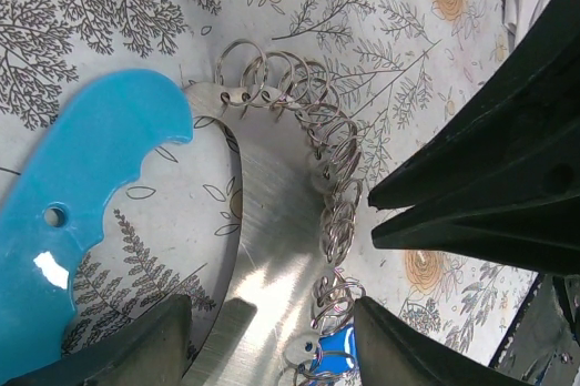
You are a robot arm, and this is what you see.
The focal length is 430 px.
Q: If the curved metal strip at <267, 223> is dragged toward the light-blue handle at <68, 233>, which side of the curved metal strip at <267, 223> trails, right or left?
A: right
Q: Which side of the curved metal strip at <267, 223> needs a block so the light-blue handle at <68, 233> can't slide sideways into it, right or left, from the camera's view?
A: left
